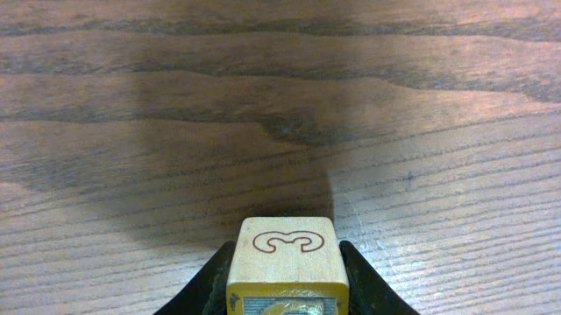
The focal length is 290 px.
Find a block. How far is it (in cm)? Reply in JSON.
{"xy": [287, 276], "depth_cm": 7.0}
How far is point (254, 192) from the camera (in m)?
0.098
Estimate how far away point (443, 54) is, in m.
0.094
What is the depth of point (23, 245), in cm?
9.5
